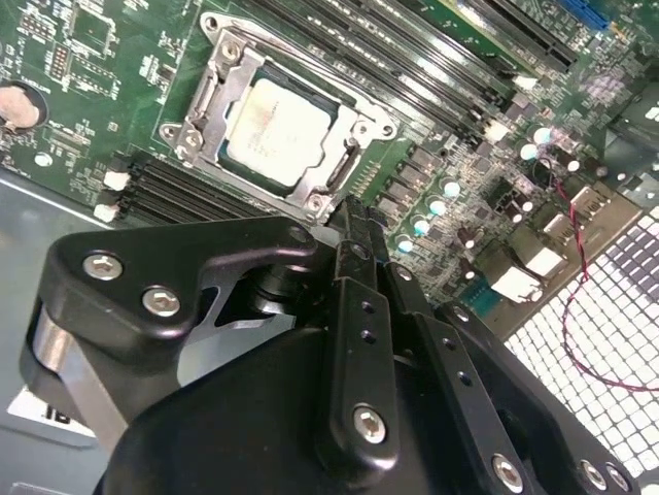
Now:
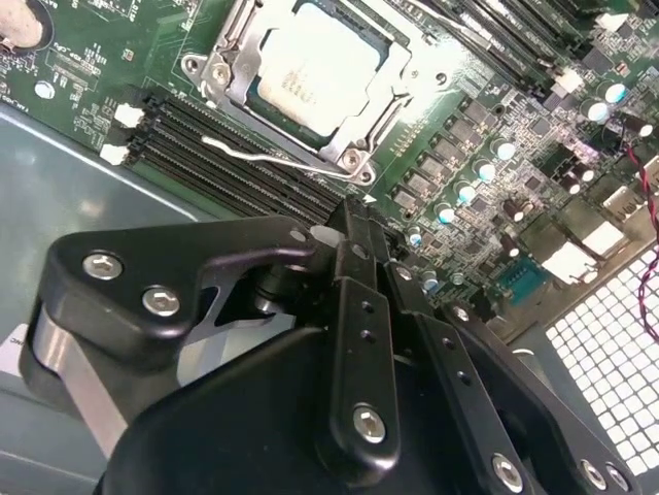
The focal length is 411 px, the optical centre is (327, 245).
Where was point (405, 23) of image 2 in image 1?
[350, 87]
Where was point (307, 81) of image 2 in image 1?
[269, 142]
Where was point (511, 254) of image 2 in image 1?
[467, 276]
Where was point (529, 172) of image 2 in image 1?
[477, 204]
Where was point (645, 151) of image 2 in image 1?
[578, 181]
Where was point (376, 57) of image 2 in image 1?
[327, 117]
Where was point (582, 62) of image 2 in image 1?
[505, 114]
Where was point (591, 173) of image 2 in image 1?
[530, 204]
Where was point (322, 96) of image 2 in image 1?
[283, 153]
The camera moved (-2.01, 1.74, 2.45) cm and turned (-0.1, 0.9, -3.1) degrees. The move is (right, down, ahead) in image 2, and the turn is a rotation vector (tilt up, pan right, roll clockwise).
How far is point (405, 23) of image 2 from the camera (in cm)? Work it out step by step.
In image 1: (350, 87)
Lens distortion: small
Corrected for the turn = (350, 87) rotated by (0.1, -0.9, 3.1) degrees = (352, 88)
Parallax in y = 88 − 23 = 65 px
Pixels from centre = 88 − 245 = -157 px
Depth = (focal length × move down − pixels from centre × move ahead) ÷ parallax = (411 × 1.74 − (-157) × 2.45) ÷ 65 = (715.14 − (-384.65)) ÷ 65 = 1099.79 ÷ 65 = 16.9 cm
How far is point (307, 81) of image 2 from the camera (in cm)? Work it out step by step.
In image 1: (269, 142)
Lens distortion: small
Corrected for the turn = (269, 142) rotated by (0.1, -0.9, 3.1) degrees = (268, 138)
Parallax in y = 138 − 81 = 57 px
Pixels from centre = 138 − 245 = -107 px
Depth = (focal length × move down − pixels from centre × move ahead) ÷ parallax = (411 × 1.74 − (-107) × 2.45) ÷ 57 = (715.14 − (-262.15)) ÷ 57 = 977.29 ÷ 57 = 17.1 cm
